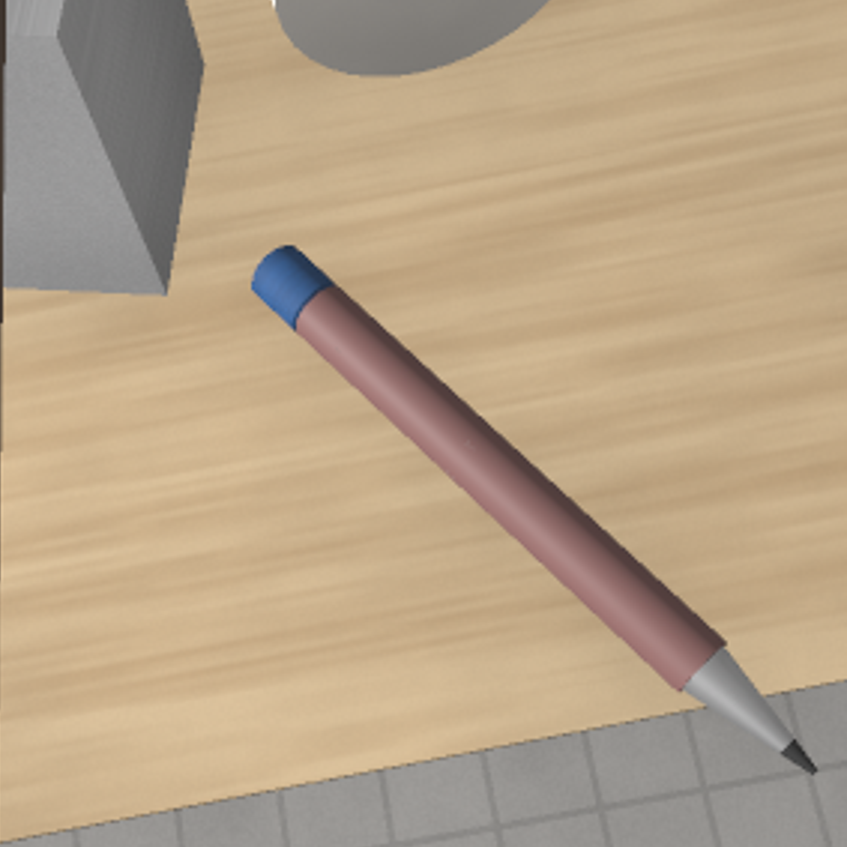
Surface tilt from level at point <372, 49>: 90°
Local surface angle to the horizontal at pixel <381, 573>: 0°
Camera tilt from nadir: 24°
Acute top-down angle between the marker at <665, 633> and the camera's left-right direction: 46°
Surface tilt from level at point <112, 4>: 90°
